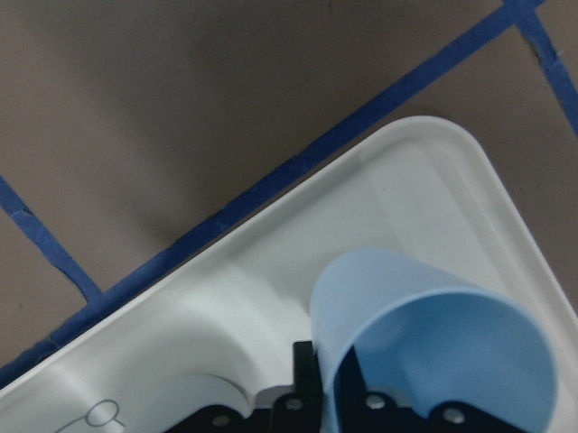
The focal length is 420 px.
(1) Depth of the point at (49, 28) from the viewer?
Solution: 0.181 meters
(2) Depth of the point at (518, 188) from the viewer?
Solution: 0.209 meters
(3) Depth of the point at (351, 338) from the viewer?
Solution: 0.128 meters
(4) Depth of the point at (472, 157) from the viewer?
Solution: 0.196 meters
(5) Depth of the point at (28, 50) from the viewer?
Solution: 0.182 meters
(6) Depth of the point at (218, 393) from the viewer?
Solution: 0.198 meters
